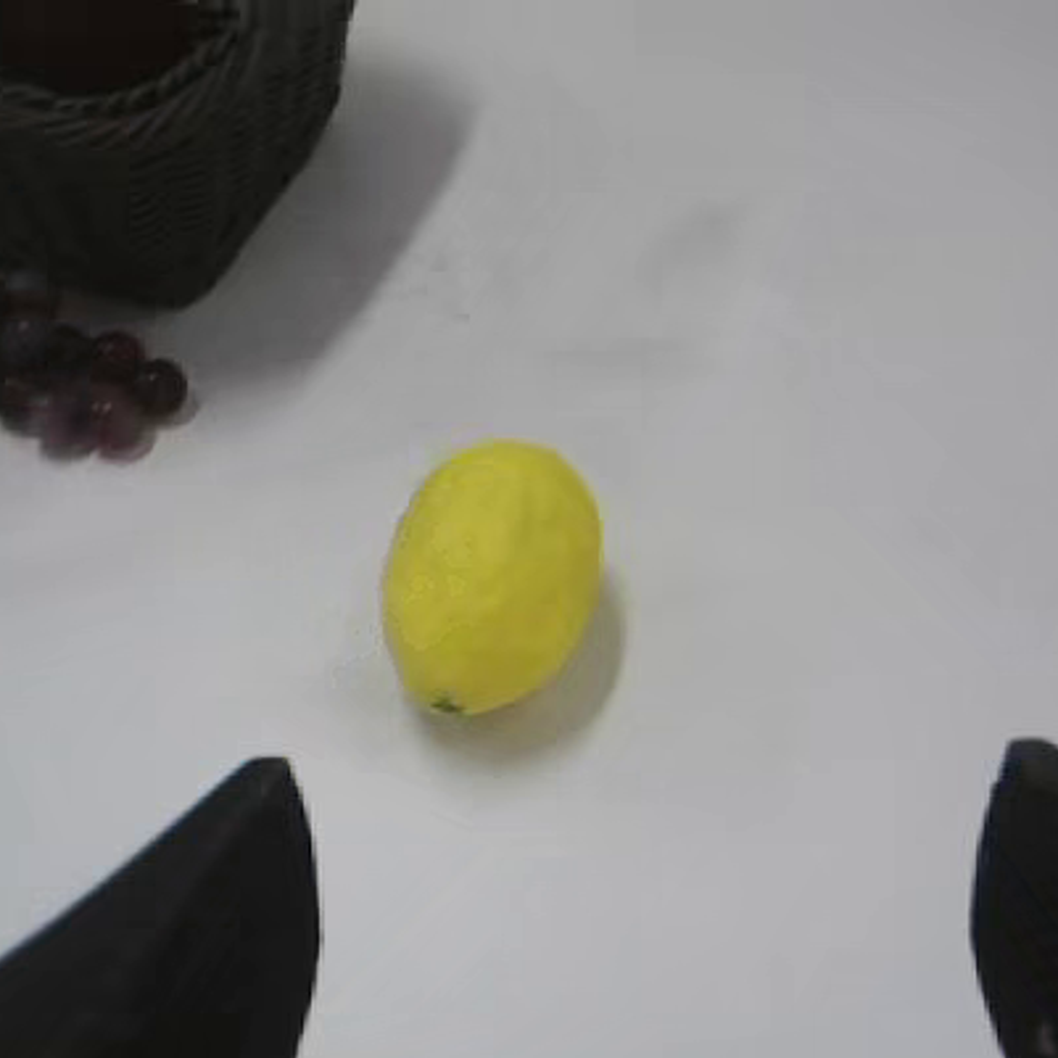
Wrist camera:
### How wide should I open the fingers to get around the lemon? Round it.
6 cm

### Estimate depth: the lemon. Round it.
33 cm

